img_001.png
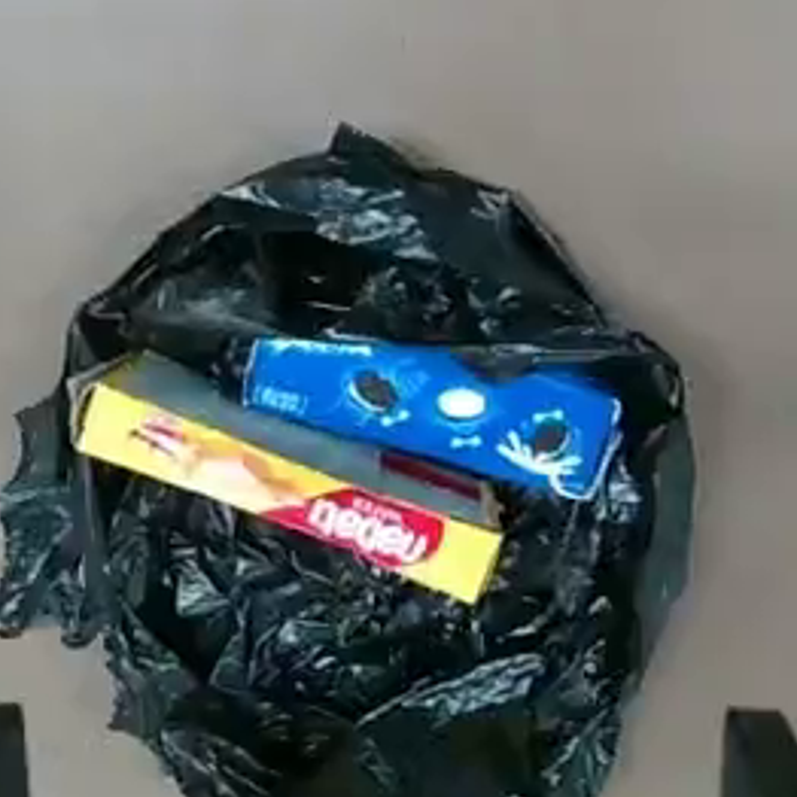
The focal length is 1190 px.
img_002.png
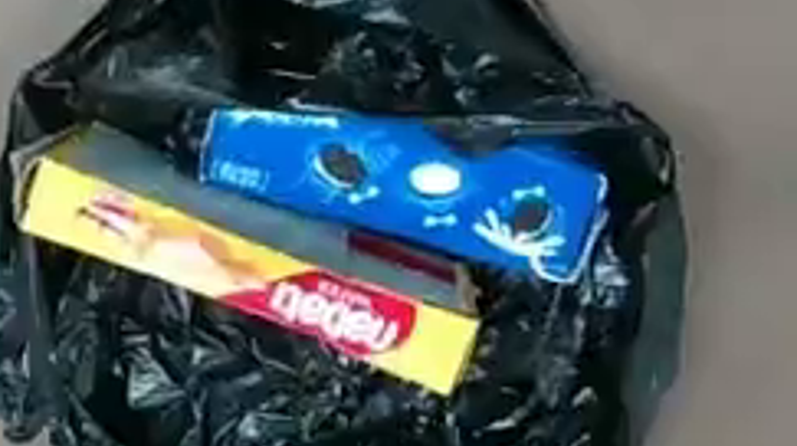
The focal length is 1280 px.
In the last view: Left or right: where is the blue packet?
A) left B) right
B
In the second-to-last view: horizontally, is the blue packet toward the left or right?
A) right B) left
A
